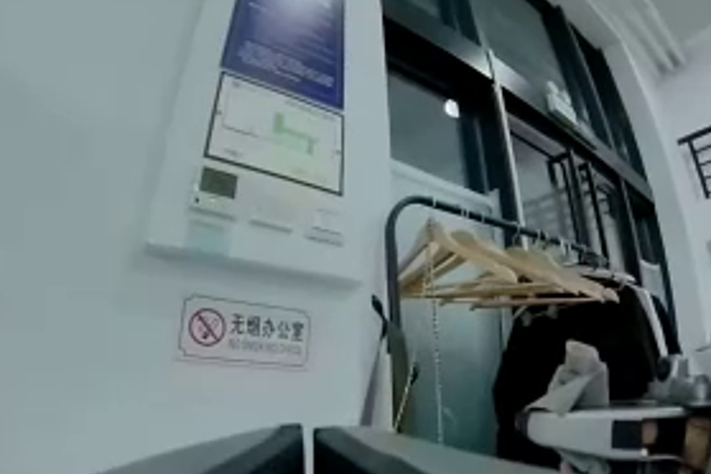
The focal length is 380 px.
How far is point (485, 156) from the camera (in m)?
1.876
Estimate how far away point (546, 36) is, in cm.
358.8
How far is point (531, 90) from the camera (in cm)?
220.5
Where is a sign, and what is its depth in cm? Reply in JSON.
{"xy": [217, 330], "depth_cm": 66.5}
